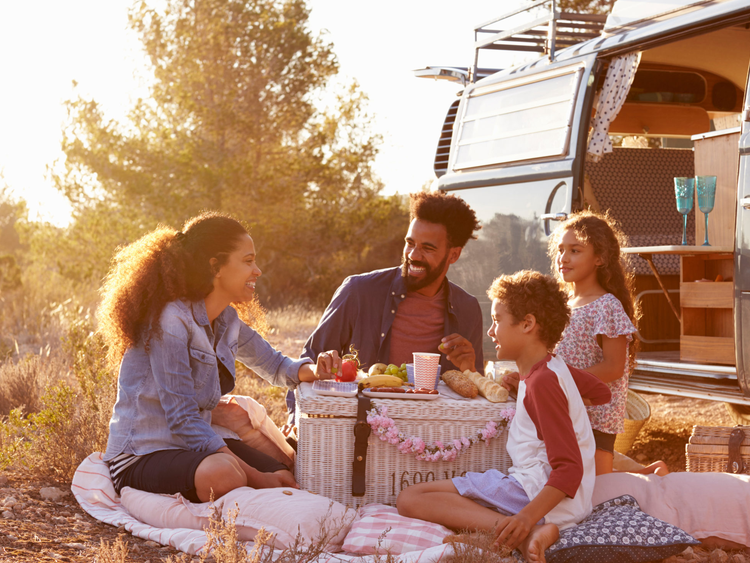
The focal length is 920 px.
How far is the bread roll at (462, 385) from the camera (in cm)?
410.2
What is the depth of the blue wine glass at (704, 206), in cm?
524.6
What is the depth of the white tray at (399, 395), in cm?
389.1
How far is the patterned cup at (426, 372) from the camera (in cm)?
407.4
